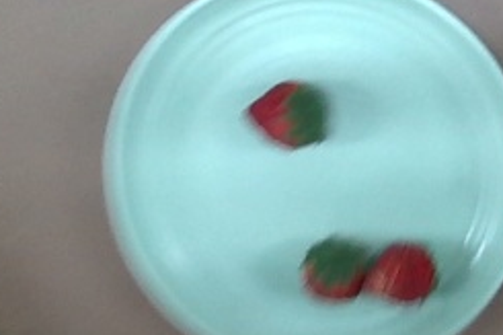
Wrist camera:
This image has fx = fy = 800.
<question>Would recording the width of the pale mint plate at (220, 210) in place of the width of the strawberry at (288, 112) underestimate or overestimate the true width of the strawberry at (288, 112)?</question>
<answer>Overestimate.</answer>
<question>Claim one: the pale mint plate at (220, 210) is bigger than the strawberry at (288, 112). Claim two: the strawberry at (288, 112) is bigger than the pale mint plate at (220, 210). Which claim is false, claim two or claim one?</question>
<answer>Claim two.</answer>
